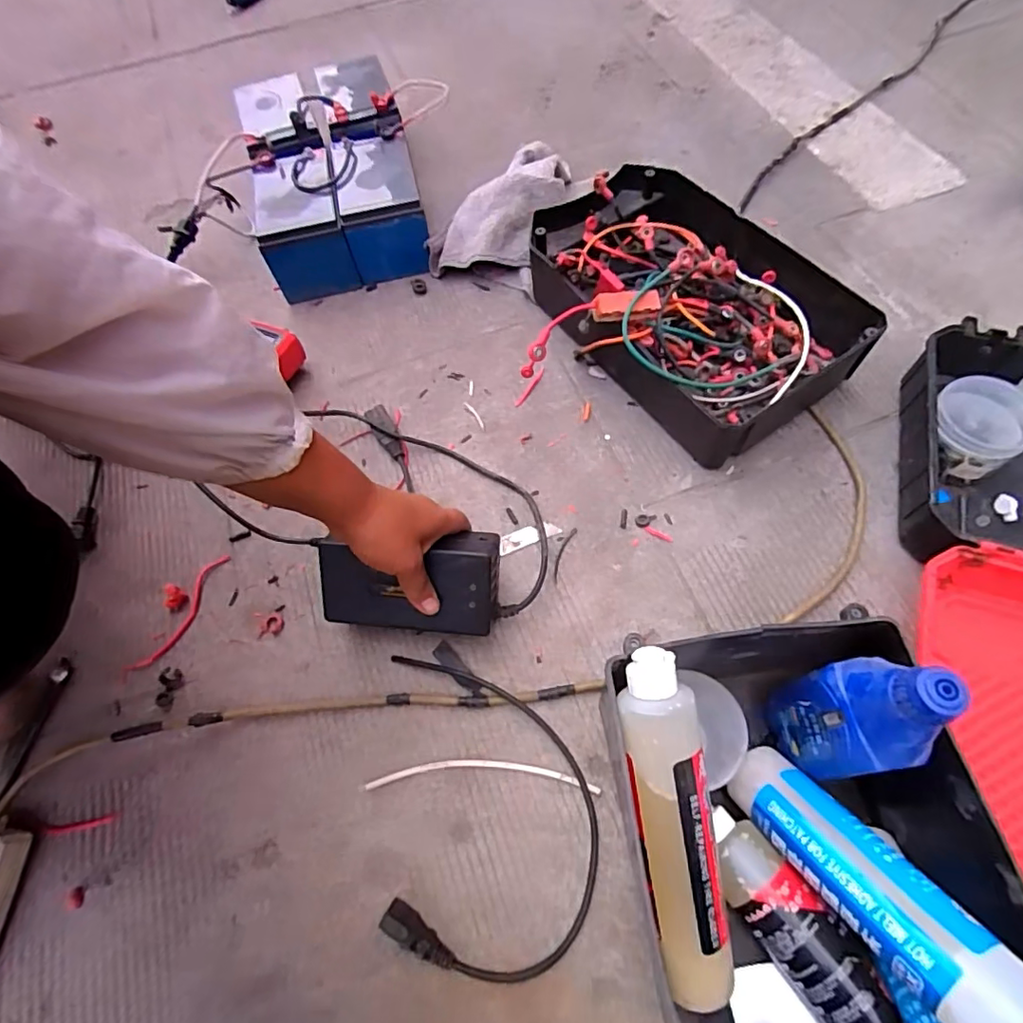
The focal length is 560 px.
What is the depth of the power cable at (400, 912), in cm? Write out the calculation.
Edge pixels: (484, 678), (486, 982)
Actual size ≈ 24.2 cm
Apparent size = √((486 - 484)² + (982 - 678)²) = 304 px
Distance = focal length · actual size / apparent size = 560 · 24.2 / 304 = 44.6 cm
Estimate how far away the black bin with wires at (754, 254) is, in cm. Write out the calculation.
Edge pixels: (587, 194), (810, 408)
Actual size ≈ 34.3 cm
Apparent size = √((810 - 587)² + (408 - 194)²) = 309 px
Distance = focal length · actual size / apparent size = 560 · 34.3 / 309 = 62.2 cm
